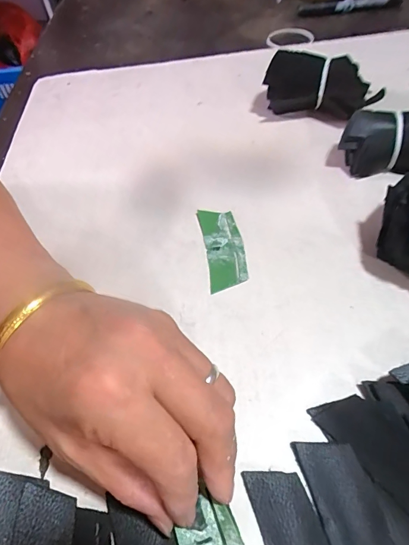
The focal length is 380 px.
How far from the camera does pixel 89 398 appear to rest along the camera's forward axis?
0.457 ft

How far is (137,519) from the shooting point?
180mm

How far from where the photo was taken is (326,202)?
29.7cm

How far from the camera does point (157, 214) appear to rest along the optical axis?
1.022 feet

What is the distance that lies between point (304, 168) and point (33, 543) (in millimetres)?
307

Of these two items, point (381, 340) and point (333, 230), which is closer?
point (381, 340)

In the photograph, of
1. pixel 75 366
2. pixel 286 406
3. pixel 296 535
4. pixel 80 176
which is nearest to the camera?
pixel 75 366

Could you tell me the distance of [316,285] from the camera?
0.831ft

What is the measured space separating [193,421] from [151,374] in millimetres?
25

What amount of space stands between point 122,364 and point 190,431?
1.56 inches

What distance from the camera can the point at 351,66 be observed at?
331 mm

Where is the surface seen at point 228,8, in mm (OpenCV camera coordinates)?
(35, -381, 552)

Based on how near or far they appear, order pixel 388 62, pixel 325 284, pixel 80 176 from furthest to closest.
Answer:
pixel 388 62
pixel 80 176
pixel 325 284

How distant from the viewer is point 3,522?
17.7 cm

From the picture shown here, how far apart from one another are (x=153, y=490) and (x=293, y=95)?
1.081 feet

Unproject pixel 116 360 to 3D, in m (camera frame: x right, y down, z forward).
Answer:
(-0.033, 0.034, 0.146)

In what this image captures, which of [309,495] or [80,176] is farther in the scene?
[80,176]

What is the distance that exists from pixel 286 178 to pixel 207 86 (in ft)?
0.58

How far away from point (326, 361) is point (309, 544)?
3.56 inches

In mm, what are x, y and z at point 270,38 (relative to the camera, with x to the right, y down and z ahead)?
(83, -294, 480)

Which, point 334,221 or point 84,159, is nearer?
point 334,221

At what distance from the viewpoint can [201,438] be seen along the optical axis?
154mm

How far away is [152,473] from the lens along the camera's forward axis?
0.479 ft
